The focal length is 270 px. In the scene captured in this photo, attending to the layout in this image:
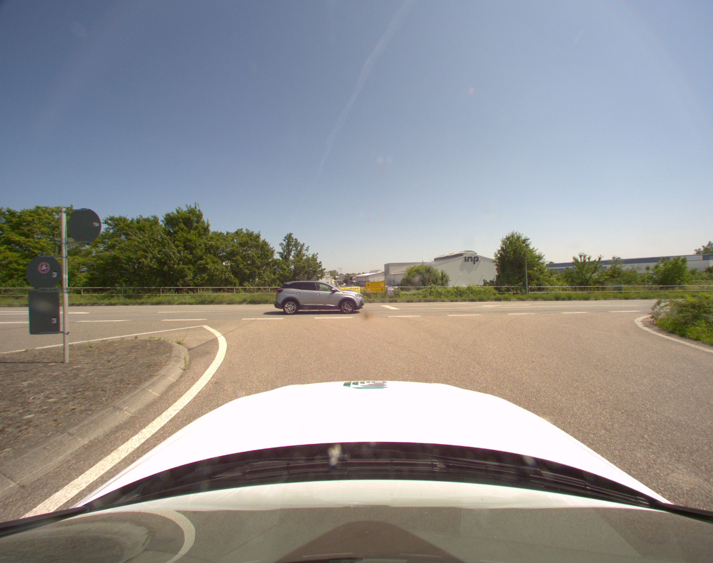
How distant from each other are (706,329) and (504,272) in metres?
23.1

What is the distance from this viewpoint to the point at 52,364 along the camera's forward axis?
4473 millimetres

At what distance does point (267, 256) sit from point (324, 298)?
56.2ft

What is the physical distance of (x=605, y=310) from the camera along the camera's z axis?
1412 centimetres

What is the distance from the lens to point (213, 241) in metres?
26.4

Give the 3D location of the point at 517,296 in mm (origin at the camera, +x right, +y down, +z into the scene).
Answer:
(14378, 1518, 24621)

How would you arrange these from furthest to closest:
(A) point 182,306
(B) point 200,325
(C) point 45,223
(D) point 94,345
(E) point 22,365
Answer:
(C) point 45,223
(A) point 182,306
(B) point 200,325
(D) point 94,345
(E) point 22,365

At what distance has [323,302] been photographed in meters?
13.0

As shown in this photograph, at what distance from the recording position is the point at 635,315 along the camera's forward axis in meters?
12.1

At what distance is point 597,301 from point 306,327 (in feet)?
79.3

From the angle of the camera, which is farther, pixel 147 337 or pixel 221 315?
pixel 221 315

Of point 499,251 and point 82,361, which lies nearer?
point 82,361

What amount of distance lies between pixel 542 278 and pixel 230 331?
31573 millimetres

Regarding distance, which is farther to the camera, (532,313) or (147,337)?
(532,313)

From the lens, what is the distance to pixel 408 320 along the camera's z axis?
10528mm

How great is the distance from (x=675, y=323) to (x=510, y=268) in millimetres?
22456

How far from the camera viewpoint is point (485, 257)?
61.9 metres

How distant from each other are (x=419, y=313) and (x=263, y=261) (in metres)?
19.3

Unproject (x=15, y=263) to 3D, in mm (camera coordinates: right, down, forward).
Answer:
(-29472, -1390, 22709)

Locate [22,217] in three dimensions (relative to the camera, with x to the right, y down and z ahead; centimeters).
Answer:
(-3167, -581, 2490)

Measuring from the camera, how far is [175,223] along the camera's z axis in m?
25.7

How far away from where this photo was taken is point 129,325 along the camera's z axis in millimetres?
9337

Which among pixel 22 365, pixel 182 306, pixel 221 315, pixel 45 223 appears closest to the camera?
pixel 22 365
